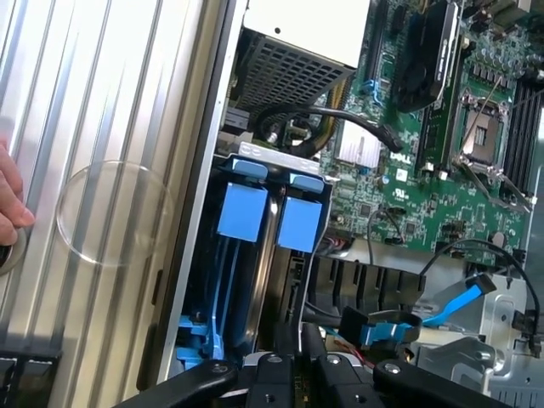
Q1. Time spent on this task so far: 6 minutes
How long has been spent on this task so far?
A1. 6 minutes have been spent on it so far.

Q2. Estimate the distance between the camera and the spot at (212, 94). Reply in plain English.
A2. Relative to the camera, the spot at (212, 94) sits at a depth of 14.9 centimetres.

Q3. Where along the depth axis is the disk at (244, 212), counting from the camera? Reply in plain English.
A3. Relative to the camera, the disk at (244, 212) sits at a depth of 16.6 centimetres.

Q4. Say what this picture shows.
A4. It shows the inside of an opened computer, next to a ridged metallic surface with a clear round disc on it.

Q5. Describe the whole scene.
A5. An open computer case fills the right side, with a green circuit board, a metal box with a perforated side, cables and blue plastic parts. On the left is a shiny ridged surface with a clear round disc, and someone's fingers reach in from the edge. Black gripper parts are visible along the bottom.

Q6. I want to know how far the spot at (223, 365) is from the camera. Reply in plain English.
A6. The photo places the spot at (223, 365) at a depth of 10.4 centimetres.

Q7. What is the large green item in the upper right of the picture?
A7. A circuit board

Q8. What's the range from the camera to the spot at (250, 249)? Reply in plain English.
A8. The spot at (250, 249) appears at a camera distance of 18.3 centimetres.

